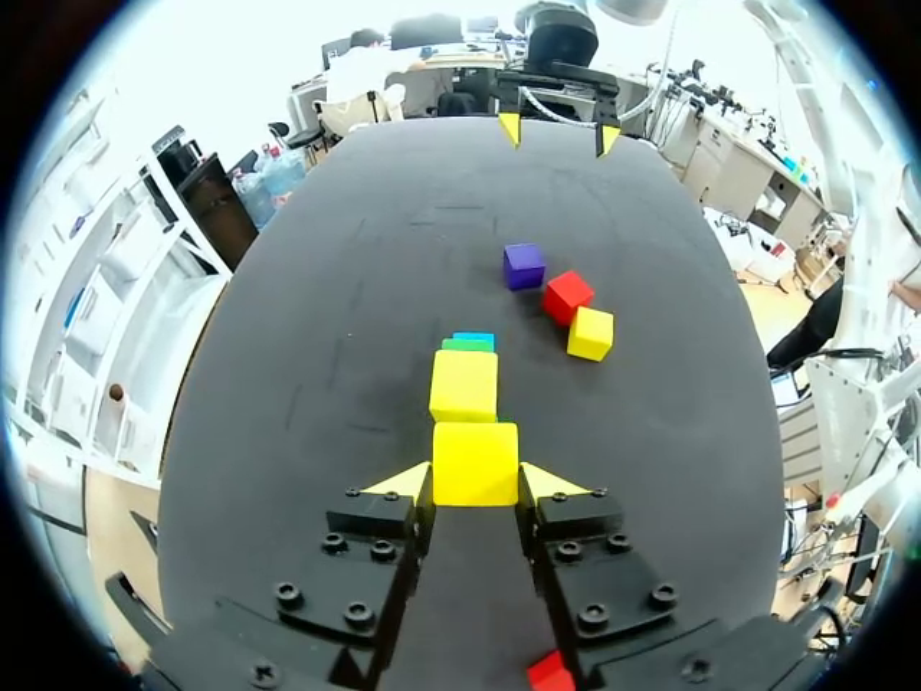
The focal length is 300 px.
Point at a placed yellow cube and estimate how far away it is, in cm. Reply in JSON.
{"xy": [464, 383], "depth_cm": 14.0}
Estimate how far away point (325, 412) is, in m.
0.224
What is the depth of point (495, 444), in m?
0.115
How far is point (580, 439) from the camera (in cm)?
21.2
